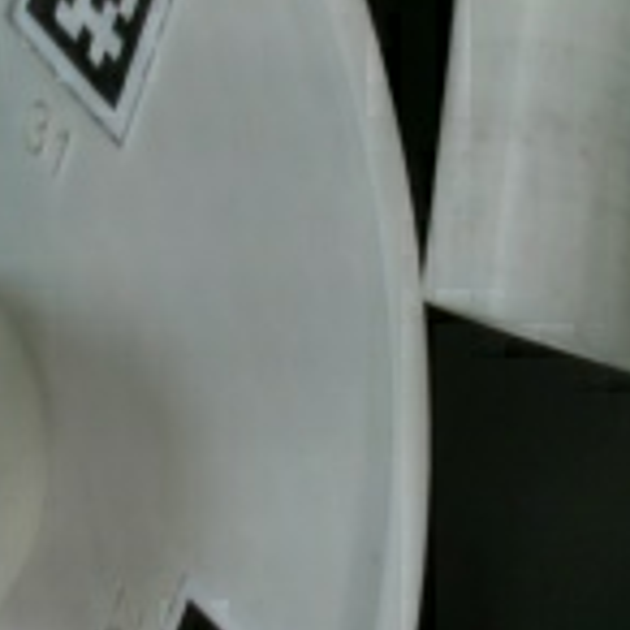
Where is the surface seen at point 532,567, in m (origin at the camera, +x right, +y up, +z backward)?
(0.051, -0.033, -0.155)

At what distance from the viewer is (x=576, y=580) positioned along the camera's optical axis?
0.155m

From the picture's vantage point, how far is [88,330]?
0.148 metres

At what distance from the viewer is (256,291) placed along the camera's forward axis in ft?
0.480

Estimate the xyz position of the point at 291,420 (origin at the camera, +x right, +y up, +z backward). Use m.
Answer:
(-0.005, -0.013, -0.149)

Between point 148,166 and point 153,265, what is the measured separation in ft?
0.038

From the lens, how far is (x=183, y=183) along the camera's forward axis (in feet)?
0.474

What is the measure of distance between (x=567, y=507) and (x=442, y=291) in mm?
58

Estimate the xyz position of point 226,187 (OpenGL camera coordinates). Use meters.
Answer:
(-0.018, 0.015, -0.144)

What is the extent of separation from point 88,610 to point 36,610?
10mm

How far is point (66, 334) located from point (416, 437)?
0.074 metres

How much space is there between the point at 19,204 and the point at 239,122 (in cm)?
4.6

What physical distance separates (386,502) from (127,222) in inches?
2.49

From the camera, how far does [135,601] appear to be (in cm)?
15.3

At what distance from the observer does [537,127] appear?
0.106 metres

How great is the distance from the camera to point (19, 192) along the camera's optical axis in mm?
145

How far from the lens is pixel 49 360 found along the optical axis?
0.148 m

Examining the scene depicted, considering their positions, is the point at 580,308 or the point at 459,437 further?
the point at 459,437

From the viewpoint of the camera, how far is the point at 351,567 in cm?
14.9

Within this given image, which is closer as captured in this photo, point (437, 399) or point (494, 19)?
point (494, 19)

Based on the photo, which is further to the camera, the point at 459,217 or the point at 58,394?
the point at 58,394
